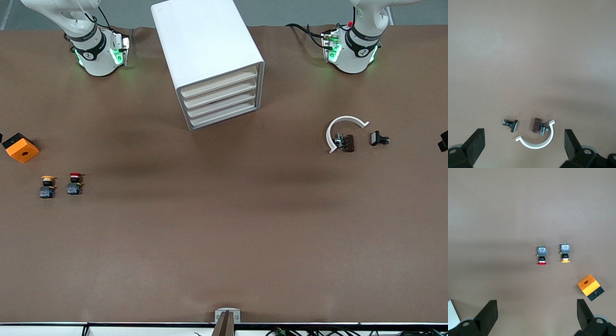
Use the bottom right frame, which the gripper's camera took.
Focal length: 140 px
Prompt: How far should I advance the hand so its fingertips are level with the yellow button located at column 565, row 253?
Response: 41.2 cm

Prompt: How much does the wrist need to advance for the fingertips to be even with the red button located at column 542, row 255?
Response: 40.3 cm

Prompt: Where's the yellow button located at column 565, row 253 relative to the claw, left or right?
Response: right

